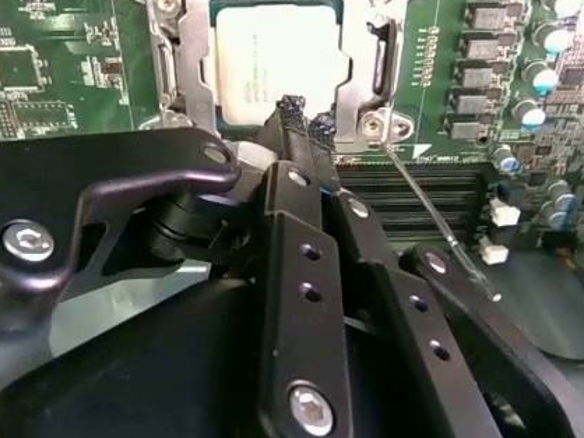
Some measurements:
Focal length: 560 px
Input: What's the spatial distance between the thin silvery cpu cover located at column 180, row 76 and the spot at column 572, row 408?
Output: In the real scene, the thin silvery cpu cover located at column 180, row 76 and the spot at column 572, row 408 are separated by 0.146 m, point to point.
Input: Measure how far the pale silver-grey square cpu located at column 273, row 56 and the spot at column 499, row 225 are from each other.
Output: The segment joining the pale silver-grey square cpu located at column 273, row 56 and the spot at column 499, row 225 has a length of 0.108 m.
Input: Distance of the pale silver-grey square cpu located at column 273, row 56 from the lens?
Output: From the viewpoint of this photo, the pale silver-grey square cpu located at column 273, row 56 is 0.180 m away.
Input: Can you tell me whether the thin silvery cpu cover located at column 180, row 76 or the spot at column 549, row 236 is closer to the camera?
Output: Between the spot at column 549, row 236 and the thin silvery cpu cover located at column 180, row 76, the nearer to the camera turns out to be the thin silvery cpu cover located at column 180, row 76.
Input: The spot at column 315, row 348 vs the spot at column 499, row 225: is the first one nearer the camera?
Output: yep
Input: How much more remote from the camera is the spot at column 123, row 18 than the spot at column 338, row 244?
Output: Measured from the camera, the spot at column 123, row 18 sits behind the spot at column 338, row 244 by 0.064 m.
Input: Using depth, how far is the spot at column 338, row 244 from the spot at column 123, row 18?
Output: distance from the spot at column 338, row 244 to the spot at column 123, row 18 is roughly 0.116 m
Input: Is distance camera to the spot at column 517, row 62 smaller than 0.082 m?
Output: nope
